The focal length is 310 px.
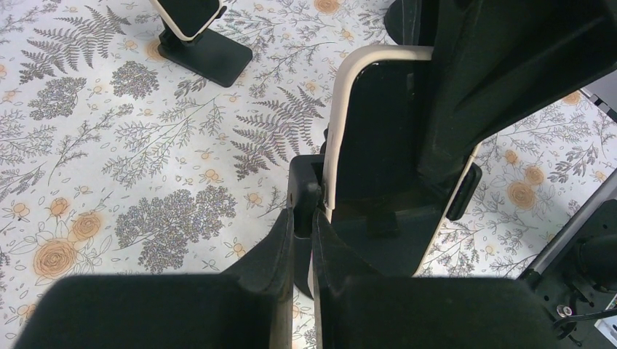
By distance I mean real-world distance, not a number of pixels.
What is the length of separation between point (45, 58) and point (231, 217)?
32.6cm

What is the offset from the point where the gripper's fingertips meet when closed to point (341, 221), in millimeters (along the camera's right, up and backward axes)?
(18, -3, -7)

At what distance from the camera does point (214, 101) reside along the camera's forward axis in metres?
0.41

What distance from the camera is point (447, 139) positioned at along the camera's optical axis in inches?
5.16

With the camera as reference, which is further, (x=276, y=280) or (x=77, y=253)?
(x=77, y=253)

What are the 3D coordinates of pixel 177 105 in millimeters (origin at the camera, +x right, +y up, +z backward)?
(-171, 94, -403)

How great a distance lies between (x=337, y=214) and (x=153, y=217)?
27.4 cm

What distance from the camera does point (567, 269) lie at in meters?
0.38

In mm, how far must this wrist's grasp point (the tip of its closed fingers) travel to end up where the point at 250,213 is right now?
227

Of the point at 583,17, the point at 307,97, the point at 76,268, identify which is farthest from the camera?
the point at 307,97

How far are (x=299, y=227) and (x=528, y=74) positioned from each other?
0.11 meters

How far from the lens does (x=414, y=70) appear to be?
0.12 metres

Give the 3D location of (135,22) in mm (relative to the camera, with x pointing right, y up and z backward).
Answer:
(-248, 222, -441)

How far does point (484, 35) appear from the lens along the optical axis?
99 millimetres

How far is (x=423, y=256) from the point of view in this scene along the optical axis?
19.4 cm

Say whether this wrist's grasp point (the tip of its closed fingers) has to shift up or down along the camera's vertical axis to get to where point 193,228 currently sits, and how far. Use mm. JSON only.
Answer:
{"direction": "down", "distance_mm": 38}

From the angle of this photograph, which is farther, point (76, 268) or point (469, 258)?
point (469, 258)

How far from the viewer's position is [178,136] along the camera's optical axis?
1.271 ft

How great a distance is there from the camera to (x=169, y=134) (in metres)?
0.39

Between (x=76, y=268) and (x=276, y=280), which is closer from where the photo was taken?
(x=276, y=280)

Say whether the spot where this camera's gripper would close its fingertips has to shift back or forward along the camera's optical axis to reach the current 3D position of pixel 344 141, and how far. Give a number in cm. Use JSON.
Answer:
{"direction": "back", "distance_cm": 2.0}

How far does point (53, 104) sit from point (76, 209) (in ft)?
0.47

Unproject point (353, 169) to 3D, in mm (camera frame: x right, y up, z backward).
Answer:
(19, 4, -139)

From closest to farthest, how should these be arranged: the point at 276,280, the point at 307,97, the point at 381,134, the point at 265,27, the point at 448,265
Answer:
the point at 276,280, the point at 381,134, the point at 448,265, the point at 307,97, the point at 265,27

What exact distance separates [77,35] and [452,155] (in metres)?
0.51

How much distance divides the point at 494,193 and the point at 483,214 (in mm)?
38

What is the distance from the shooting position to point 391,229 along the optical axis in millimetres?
170
